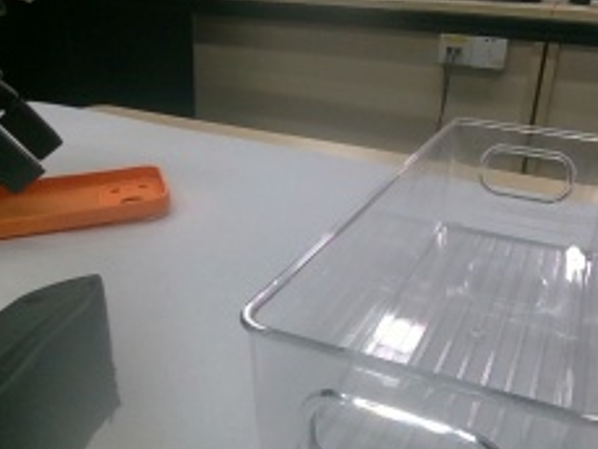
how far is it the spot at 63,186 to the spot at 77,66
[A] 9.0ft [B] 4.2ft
B

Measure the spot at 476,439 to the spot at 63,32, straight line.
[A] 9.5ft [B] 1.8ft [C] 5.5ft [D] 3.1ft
C

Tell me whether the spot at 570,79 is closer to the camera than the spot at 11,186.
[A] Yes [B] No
B

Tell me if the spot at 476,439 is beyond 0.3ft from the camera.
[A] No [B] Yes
B

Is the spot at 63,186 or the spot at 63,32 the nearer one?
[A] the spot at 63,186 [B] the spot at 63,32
A

